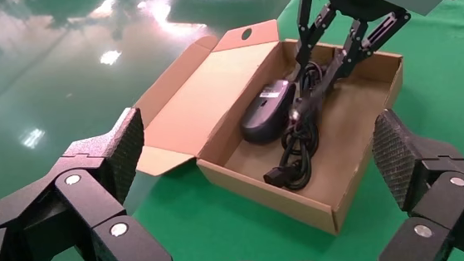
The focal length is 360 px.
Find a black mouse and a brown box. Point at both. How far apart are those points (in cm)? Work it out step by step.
Black mouse: at (265, 115), depth ≈ 48.7 cm
Brown box: at (281, 194), depth ≈ 38.9 cm
Offset in the image plane ≈ 8.1 cm
Depth offset = 48.7 − 38.9 = 9.8 cm
Distance = √(offset in the image plane² + depth offset²) = √(8.1² + 9.8²) = 12.7 cm
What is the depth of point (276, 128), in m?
0.488
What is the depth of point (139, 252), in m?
0.082
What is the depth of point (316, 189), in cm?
42.5
